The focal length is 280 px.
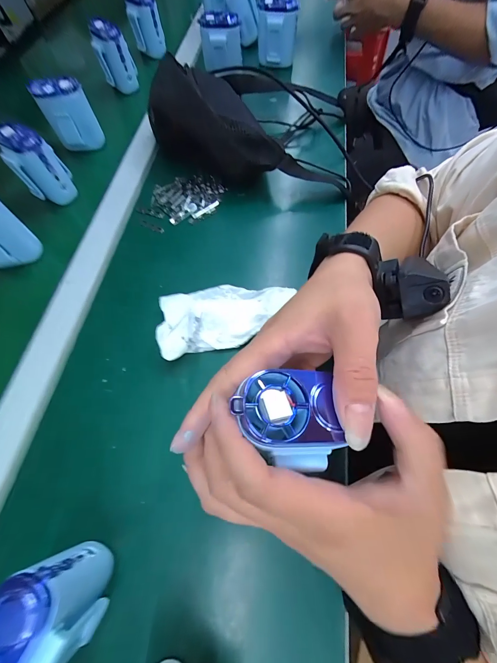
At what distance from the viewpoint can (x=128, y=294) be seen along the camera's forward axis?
37.8 cm

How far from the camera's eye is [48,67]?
2.611 feet

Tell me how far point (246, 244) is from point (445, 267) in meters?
0.251

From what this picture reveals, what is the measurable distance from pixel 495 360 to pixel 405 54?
805mm

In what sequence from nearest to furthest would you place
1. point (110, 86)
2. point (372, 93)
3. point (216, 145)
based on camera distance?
point (216, 145) → point (110, 86) → point (372, 93)

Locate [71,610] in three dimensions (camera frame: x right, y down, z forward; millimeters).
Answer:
(-109, 172, 173)

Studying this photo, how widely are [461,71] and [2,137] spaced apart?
2.627ft

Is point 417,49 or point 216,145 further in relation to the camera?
point 417,49

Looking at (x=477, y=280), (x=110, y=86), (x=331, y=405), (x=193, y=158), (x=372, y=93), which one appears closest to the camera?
(x=331, y=405)

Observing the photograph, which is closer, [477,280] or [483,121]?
[477,280]

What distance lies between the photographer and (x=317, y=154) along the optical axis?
1.445ft

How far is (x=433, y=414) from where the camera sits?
16.8 centimetres

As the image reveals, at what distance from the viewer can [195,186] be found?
15.89 inches

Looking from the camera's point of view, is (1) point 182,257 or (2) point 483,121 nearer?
(1) point 182,257

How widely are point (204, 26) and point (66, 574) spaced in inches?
29.07

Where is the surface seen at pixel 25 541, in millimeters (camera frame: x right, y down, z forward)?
(-204, 192, 257)

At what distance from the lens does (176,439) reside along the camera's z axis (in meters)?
0.146

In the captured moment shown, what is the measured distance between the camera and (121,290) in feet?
1.234

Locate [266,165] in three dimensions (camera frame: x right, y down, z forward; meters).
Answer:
(0.024, -0.216, 0.365)

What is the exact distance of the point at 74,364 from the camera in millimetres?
344

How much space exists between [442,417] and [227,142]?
1.181 feet

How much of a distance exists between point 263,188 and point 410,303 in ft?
0.950

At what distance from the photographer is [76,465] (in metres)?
0.277
